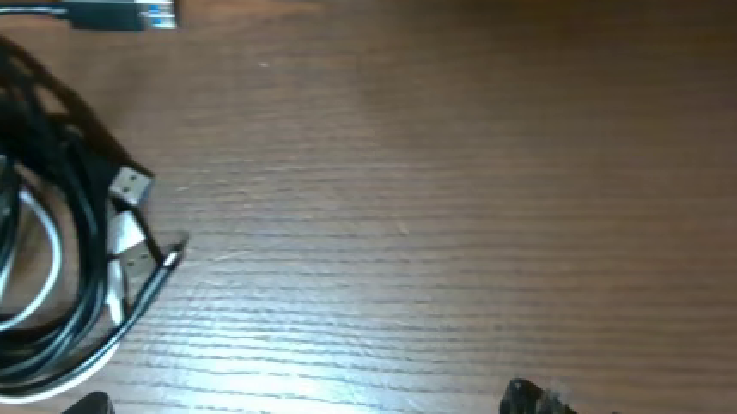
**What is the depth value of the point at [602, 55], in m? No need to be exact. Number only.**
0.21

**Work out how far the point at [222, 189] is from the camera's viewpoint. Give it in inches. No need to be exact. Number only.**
8

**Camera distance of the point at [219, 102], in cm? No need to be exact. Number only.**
21

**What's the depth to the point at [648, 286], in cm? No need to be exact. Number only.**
22

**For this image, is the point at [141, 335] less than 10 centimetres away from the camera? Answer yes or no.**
No.

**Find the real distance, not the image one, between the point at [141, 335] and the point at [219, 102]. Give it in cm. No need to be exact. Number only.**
10

